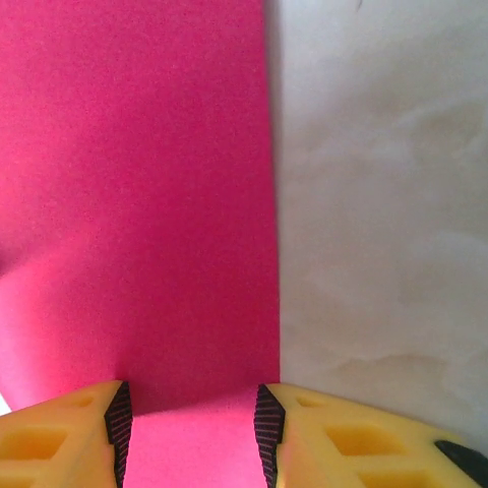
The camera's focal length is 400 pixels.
- Own-frame vertical fingertip shift toward the sheet @ <94, 183>: up
- lateral gap from the gripper to the sheet @ <94, 183> (cm; use signs: + is right): -2.3
